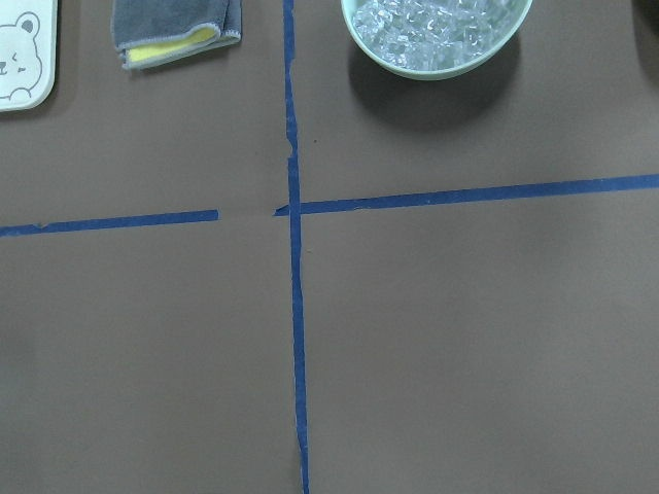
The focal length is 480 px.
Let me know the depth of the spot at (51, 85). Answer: roughly 47.1 centimetres
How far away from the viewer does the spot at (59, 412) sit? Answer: roughly 45.9 centimetres
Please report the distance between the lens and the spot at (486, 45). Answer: roughly 33.8 centimetres
